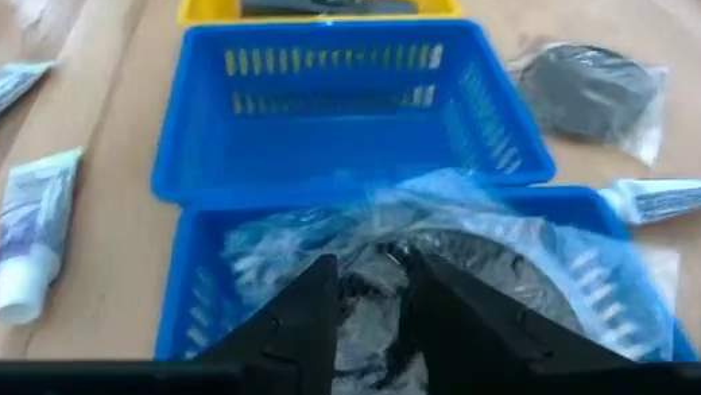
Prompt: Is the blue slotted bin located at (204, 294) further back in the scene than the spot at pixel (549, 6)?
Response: no

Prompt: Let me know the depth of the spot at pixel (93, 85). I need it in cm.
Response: 26.9cm

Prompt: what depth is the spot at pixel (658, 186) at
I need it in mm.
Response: 208mm

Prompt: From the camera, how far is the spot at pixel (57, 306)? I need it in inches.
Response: 7.1in

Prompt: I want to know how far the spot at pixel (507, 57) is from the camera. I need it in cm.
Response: 31.2cm

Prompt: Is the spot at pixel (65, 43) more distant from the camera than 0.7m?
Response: no

